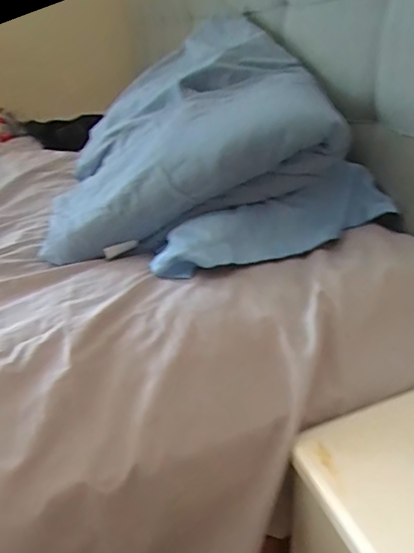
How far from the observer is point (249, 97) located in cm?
68.4

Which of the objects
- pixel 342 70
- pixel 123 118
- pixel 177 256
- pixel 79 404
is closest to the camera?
pixel 79 404

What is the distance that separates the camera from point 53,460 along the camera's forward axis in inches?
16.57

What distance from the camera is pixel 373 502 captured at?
15.66 inches

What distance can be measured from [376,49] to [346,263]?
335 millimetres

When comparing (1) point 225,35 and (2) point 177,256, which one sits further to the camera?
(1) point 225,35

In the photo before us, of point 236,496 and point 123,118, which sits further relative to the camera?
point 123,118

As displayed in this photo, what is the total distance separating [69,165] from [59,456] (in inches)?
34.78

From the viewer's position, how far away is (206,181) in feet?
2.071

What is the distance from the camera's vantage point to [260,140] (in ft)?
1.934

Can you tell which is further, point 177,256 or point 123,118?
point 123,118

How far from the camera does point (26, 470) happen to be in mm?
412

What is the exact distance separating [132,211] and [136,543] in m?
0.426

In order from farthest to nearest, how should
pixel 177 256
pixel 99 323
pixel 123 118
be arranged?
pixel 123 118 > pixel 177 256 > pixel 99 323

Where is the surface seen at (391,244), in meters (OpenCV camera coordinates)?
(0.264, -0.046, 0.622)

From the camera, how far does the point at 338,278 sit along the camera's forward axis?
547 millimetres

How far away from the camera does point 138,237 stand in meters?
0.682

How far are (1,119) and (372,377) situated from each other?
1626mm

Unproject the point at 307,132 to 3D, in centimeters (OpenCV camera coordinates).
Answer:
(13.6, -19.5, 59.1)

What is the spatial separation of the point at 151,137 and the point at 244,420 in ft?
1.626

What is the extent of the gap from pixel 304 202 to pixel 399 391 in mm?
309

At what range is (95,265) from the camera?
2.213ft

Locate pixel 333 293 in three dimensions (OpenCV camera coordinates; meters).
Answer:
(0.156, 0.020, 0.537)
